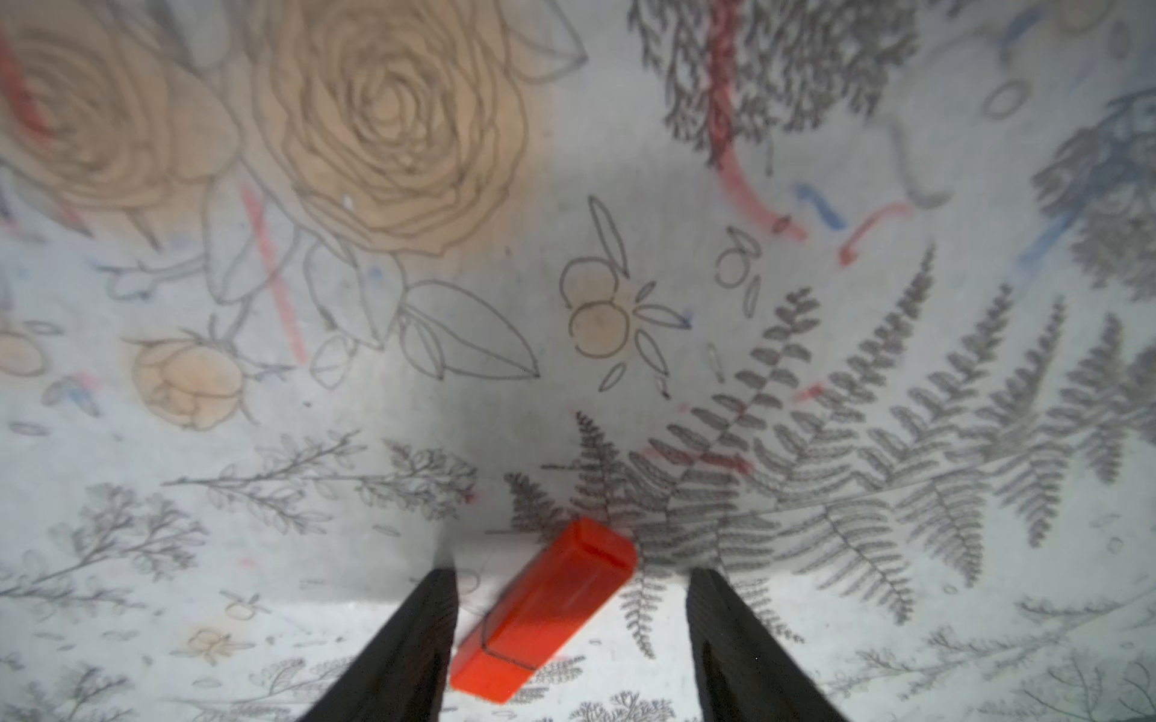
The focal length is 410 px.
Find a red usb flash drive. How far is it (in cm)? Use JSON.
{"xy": [575, 575], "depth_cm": 8.8}
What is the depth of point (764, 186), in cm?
6.4
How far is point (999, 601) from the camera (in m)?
0.113
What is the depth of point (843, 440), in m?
0.086
